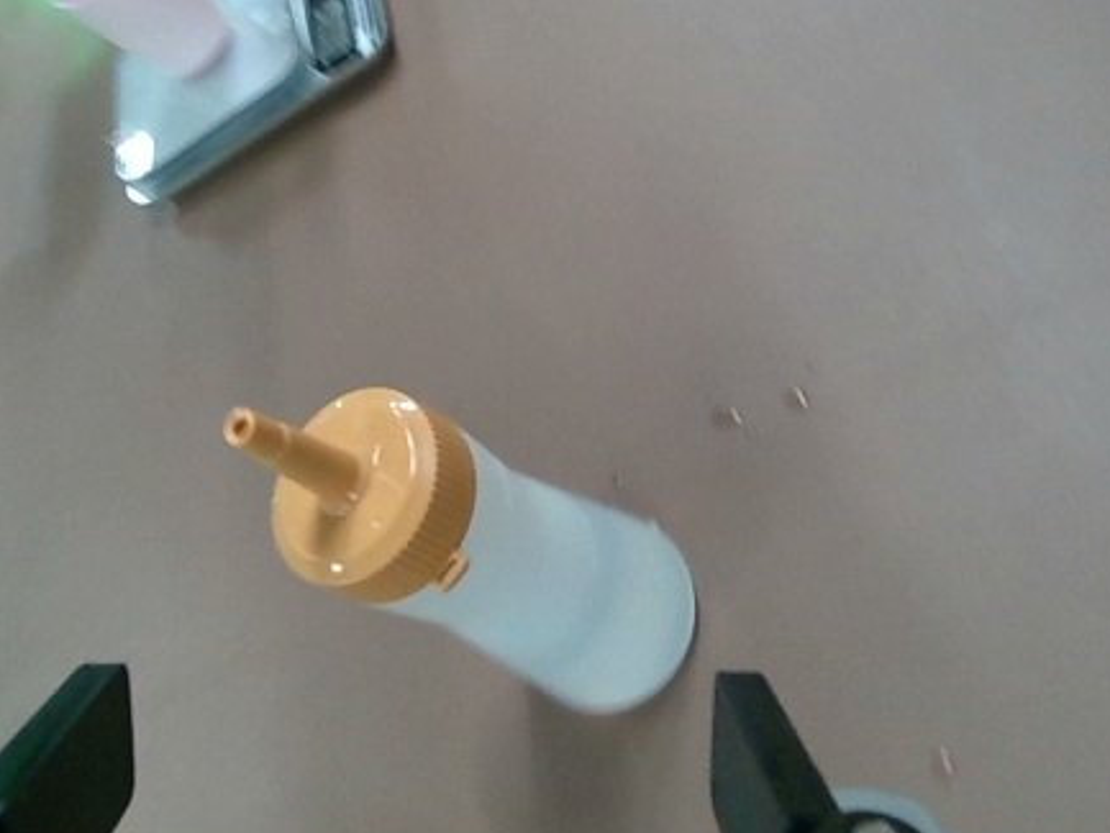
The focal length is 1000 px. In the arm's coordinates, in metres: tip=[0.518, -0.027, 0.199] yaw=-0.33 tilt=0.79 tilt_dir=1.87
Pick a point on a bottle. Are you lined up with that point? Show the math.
Bottle: at (516, 570)
Going straight down, the gripper lands at: (787, 770)
Offset right in the image: about -0.035 m
Offset up in the image: about 0.045 m
Image right, in the arm's axes = (cos(yaw), sin(yaw)) = (cos(-0.33), sin(-0.33)) = (0.946, -0.324)
Image up, in the arm's axes = (-sin(yaw), cos(yaw)) = (0.324, 0.946)
Move = offset right * image right + offset up * image up = -0.035 * (0.946, -0.324) + 0.045 * (0.324, 0.946) = (-0.019, 0.054) m
Target = tip + move = (0.518, -0.027) + (-0.019, 0.054) = (0.499, 0.027) m
Length of the move = sqrt((-0.019)^2 + 0.054^2) = 0.057 m
Lined up (within 0.02 m)? 0.057 >= 0.02, so no
